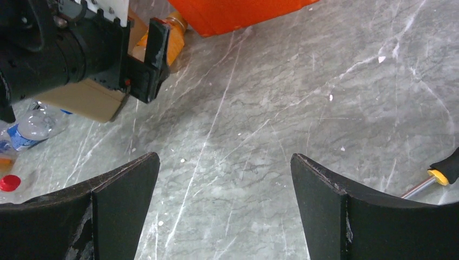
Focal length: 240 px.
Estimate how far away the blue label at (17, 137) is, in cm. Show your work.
True size ≈ 6.1 cm
Opposite edges: (7, 129), (29, 147)
Apparent size = sqrt((29 - 7)^2 + (147 - 129)^2) = 28 px
Distance from the camera = focal length * true size / apparent size = 240 * 6.1 / 28 = 52.3 cm
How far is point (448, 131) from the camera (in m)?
0.232
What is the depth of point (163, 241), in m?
0.327
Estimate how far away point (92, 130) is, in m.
0.482
